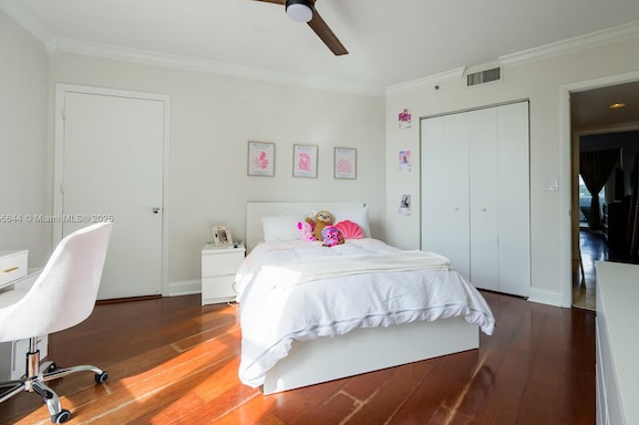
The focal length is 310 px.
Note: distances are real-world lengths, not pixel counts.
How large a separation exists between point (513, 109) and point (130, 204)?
4179mm

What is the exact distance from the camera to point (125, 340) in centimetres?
224

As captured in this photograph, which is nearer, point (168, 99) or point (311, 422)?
point (311, 422)

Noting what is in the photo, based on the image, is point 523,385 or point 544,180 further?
point 544,180

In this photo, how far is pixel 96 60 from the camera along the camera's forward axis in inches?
123

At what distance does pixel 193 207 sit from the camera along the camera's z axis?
3408 mm

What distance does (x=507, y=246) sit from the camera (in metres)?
3.32

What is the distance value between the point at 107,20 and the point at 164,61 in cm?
63

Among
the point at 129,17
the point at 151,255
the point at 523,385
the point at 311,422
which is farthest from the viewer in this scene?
the point at 151,255

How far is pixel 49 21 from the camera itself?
2.74 metres

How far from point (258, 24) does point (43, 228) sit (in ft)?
9.01

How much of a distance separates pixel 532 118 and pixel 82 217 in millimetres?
4668

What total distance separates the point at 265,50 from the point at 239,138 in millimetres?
973

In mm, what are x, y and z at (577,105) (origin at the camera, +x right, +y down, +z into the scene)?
(3242, -1336, 3792)

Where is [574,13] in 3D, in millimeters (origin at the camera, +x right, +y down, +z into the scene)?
(2105, -1637, 2513)

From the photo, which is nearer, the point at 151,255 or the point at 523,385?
the point at 523,385

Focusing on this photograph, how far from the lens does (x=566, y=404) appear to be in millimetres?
1487

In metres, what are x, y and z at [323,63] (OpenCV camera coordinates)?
(0.06, -1.68, 3.49)

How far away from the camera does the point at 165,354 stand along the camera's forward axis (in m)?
2.02

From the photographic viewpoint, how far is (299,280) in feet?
5.58

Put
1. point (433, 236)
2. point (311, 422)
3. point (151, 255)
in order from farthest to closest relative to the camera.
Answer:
point (433, 236) → point (151, 255) → point (311, 422)

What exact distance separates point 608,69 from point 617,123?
8.83ft

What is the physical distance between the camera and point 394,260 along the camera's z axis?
2.07 metres
